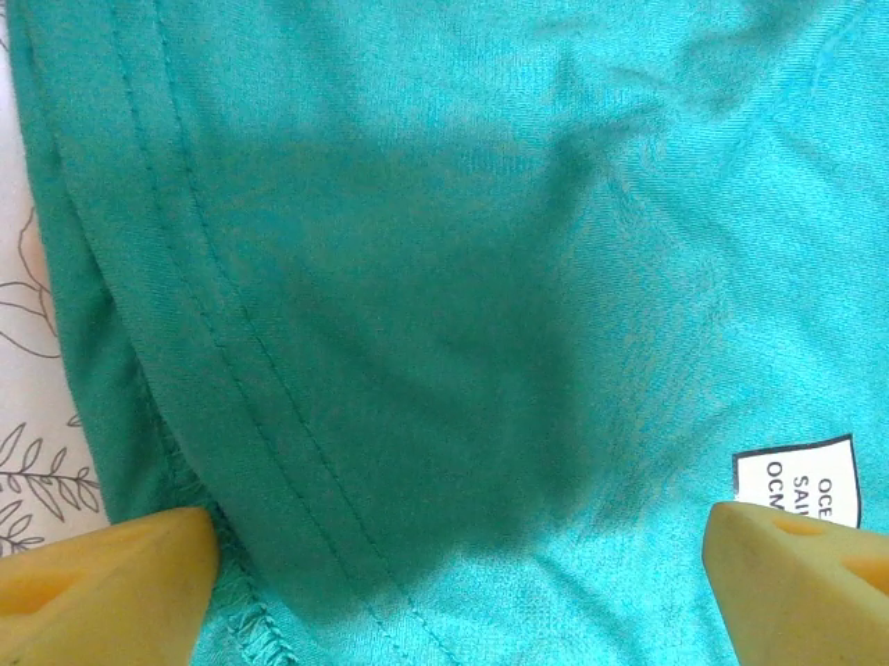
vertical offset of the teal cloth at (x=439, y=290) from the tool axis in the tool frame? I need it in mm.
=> Shift 34 millimeters up.
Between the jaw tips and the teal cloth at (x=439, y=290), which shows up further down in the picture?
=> In the picture, the jaw tips appear further down.
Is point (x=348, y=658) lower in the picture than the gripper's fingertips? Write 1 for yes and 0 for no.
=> 1.
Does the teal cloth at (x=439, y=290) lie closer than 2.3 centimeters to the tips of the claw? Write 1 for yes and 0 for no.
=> 0
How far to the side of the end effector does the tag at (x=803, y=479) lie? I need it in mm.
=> 82 millimeters right or so.
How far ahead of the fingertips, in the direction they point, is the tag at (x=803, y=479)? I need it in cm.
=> The tag at (x=803, y=479): 3.0 centimeters.
